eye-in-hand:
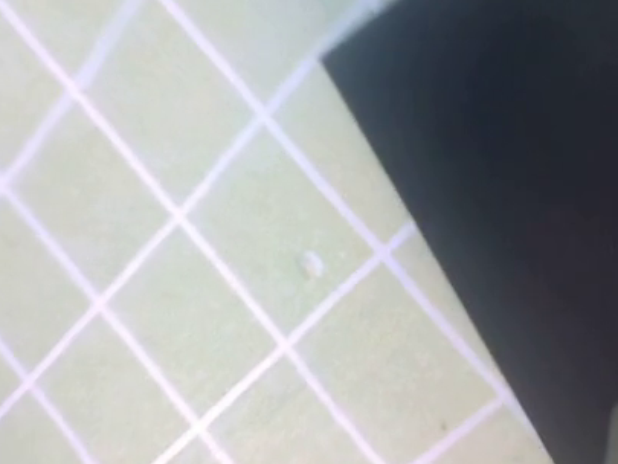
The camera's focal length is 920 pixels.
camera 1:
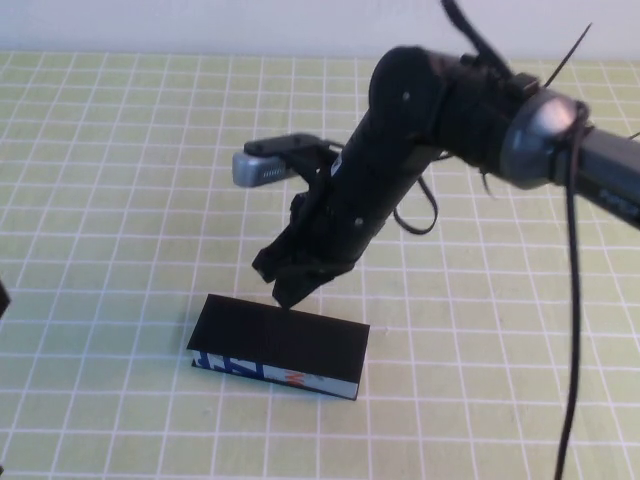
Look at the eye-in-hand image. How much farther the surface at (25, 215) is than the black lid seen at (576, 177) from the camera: 0.074 m.
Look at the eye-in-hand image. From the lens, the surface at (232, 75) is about 0.248 m away.
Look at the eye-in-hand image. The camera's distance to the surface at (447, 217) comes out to 0.227 m.
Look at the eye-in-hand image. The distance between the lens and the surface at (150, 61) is 0.259 m.
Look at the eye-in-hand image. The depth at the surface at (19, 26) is 0.276 m.
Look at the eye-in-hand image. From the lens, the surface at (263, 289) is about 0.253 m away.
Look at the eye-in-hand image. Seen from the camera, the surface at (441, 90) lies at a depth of 0.224 m.
